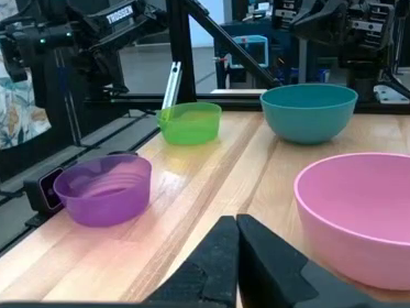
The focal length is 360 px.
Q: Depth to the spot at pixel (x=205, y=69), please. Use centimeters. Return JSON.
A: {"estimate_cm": 351.6}
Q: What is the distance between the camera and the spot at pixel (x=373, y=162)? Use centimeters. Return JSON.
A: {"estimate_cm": 35.0}
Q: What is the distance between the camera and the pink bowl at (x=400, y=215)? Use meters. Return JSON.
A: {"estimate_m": 0.341}
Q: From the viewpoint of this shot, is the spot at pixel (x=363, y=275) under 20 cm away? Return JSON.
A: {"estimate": false}
